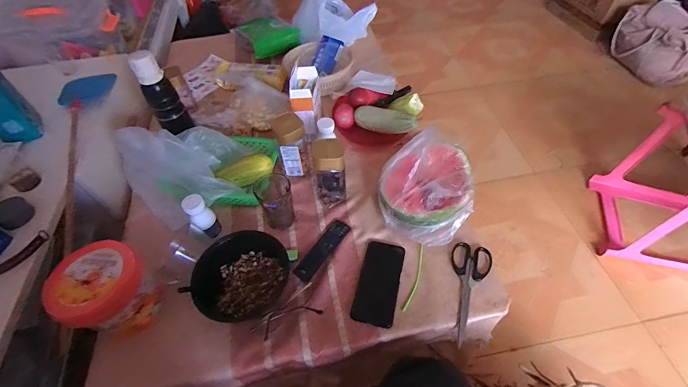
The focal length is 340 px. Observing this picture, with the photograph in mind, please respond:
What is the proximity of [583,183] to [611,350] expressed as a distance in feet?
2.032

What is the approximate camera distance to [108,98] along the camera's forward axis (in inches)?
34.84

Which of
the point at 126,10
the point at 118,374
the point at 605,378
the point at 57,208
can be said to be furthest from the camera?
the point at 126,10

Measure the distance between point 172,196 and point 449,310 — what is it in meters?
0.609

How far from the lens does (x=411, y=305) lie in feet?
2.034

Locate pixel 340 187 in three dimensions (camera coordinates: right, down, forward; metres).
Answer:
(-0.007, -0.014, 0.743)

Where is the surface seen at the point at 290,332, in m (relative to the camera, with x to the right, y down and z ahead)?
(-0.093, 0.241, 0.593)

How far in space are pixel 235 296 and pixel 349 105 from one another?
0.542 metres

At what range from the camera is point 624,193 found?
1.186 metres

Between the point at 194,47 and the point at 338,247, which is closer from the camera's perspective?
the point at 338,247

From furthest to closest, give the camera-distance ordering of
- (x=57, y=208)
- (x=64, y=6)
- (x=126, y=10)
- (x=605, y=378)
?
(x=126, y=10)
(x=64, y=6)
(x=605, y=378)
(x=57, y=208)

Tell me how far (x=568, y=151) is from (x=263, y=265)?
130.3 centimetres

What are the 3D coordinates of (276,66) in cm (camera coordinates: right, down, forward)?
(-20.6, -38.8, 104.4)

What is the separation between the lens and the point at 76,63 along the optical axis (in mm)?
975

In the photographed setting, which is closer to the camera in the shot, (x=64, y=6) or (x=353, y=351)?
(x=353, y=351)

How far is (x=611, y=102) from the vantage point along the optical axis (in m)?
1.282

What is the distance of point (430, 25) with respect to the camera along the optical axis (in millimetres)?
2269

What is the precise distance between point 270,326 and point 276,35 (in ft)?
3.041

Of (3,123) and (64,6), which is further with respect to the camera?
(64,6)

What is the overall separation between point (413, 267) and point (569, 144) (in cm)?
108.8

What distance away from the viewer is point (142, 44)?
123.7 cm

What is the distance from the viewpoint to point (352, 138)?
35.04 inches

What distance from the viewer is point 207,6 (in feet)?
5.887
